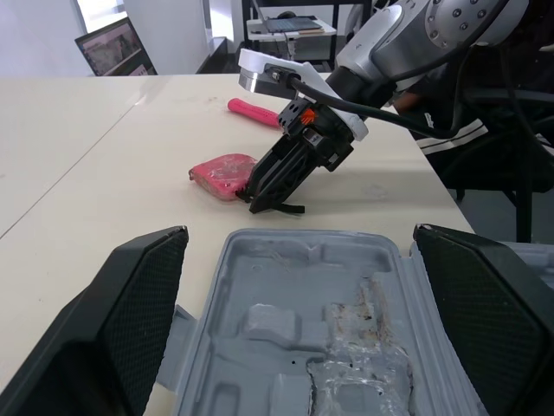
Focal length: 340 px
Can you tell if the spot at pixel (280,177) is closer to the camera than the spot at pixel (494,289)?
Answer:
Nope.
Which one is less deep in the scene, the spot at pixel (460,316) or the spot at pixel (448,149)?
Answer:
spot at pixel (460,316)
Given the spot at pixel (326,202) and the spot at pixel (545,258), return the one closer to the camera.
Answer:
spot at pixel (545,258)
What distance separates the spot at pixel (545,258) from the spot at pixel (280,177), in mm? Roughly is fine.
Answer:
197
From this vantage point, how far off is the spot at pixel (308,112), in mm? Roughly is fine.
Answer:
259
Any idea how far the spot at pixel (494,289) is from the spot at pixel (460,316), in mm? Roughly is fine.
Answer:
15
